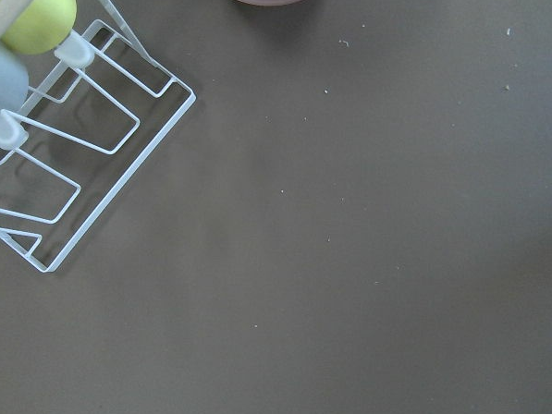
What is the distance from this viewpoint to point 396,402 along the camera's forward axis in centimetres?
40.2

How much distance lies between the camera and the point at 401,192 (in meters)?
0.42

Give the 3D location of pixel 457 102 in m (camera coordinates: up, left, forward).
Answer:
(0.105, -0.181, 0.431)

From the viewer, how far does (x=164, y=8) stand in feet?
1.48

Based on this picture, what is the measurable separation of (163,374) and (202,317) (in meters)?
0.07

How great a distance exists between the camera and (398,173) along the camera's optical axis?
1.396 ft

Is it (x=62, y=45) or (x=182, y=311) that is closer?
(x=62, y=45)

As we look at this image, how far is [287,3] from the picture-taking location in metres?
0.42

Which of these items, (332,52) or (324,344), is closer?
(324,344)

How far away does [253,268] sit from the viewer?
42.0 cm

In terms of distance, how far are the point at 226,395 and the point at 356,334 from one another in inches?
5.34

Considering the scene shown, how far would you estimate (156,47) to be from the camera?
1.469ft

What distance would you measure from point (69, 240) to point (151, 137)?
131 millimetres

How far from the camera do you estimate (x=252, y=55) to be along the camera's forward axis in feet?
1.46

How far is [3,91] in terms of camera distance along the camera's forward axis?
324 millimetres

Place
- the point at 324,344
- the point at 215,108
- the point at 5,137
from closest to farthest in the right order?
1. the point at 5,137
2. the point at 324,344
3. the point at 215,108

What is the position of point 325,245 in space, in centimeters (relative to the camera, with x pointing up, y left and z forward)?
(-3.7, -4.9, 42.0)

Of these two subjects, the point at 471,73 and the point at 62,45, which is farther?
the point at 471,73

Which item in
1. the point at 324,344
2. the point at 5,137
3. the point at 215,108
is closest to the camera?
the point at 5,137

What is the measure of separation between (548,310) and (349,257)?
0.19m

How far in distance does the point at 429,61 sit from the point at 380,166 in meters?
0.12

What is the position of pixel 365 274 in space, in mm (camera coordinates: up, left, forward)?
(-66, -86, 416)

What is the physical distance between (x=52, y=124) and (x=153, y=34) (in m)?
0.14
